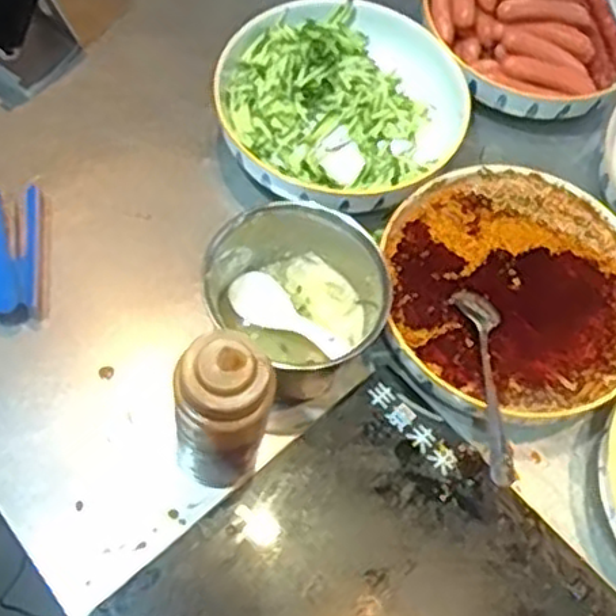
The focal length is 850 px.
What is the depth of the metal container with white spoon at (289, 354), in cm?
67.3
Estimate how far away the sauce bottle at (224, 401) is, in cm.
57.5
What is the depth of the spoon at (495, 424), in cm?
64.0
